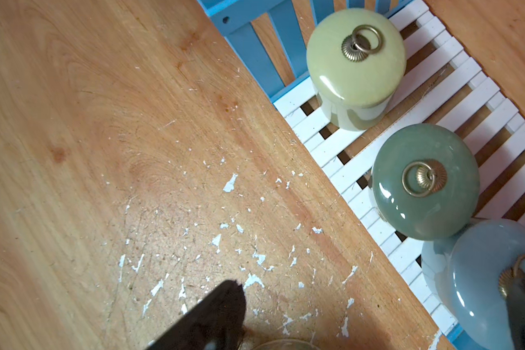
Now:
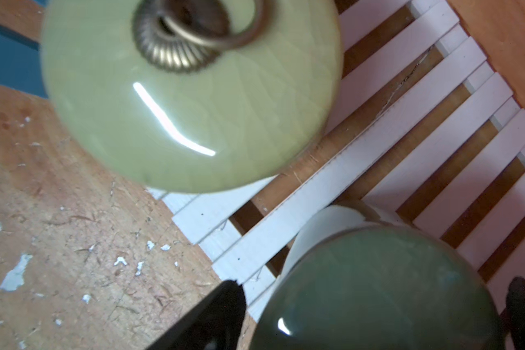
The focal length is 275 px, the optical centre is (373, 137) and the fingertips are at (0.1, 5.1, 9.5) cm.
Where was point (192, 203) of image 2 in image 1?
[319, 145]
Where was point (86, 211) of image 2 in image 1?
[262, 153]
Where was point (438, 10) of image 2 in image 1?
[450, 43]
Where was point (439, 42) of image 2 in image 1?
[451, 61]
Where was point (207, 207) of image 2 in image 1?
[326, 148]
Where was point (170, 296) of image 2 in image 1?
[303, 201]
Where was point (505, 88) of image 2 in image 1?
[494, 86]
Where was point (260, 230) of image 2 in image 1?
[353, 162]
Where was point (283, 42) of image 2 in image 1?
[387, 53]
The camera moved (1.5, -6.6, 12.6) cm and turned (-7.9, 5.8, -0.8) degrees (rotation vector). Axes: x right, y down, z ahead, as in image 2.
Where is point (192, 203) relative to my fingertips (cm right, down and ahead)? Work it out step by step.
In image 1: (319, 145)
Lens distortion: small
Without the rotation = (319, 145) rotated by (7.9, -5.8, 0.8) degrees = (289, 106)
Parallax in x = 289 − 192 = 97 px
Pixels from centre = 289 − 373 = -84 px
Depth = (focal length × move right − pixels from centre × move ahead) / parallax = (275 × 1.5 − (-84) × 12.6) / 97 = (412.5 − (-1058.4)) / 97 = 1470.9 / 97 = 15.2 cm
Right of the camera ≈ -10.0 cm
Down from the camera ≈ 3.4 cm
From the fingertips = (right, down, depth) − fingertips = (-10.0, 3.4, 15.2) − (0.1, 5.1, 9.5) = (-10.1, -1.7, 5.7) cm
Would the fingertips close on that exact spot? no
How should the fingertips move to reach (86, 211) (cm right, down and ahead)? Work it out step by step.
In image 1: (262, 153)
Lens distortion: small
Without the rotation = (262, 153) rotated by (7.9, -5.8, 0.8) degrees = (228, 113)
Parallax in x = 228 − 86 = 142 px
Pixels from centre = 228 − 373 = -145 px
Depth = (focal length × move right − pixels from centre × move ahead) / parallax = (275 × 1.5 − (-145) × 12.6) / 142 = (412.5 − (-1827)) / 142 = 2239.5 / 142 = 15.8 cm
Right of the camera ≈ -16.5 cm
Down from the camera ≈ 4.0 cm
From the fingertips = (right, down, depth) − fingertips = (-16.5, 4.0, 15.8) − (0.1, 5.1, 9.5) = (-16.6, -1.1, 6.3) cm
Would the fingertips close on that exact spot? no
